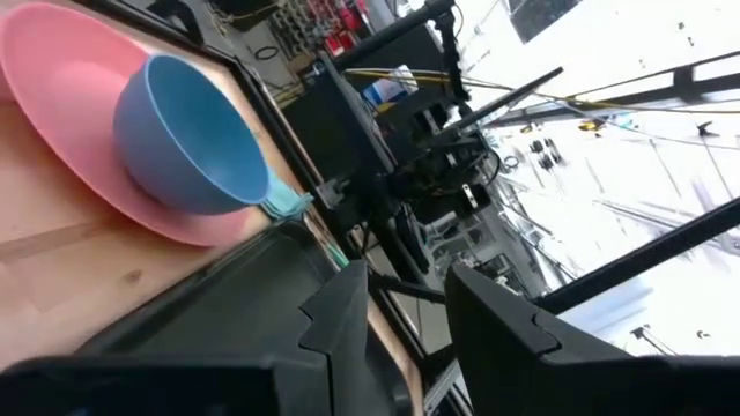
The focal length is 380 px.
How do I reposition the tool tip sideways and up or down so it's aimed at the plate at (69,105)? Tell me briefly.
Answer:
Adjust 23.6 cm to the left and 3.6 cm up.
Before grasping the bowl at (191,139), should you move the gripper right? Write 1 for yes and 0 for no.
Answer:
0
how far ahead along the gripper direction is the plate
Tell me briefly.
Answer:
18.8 cm or so.
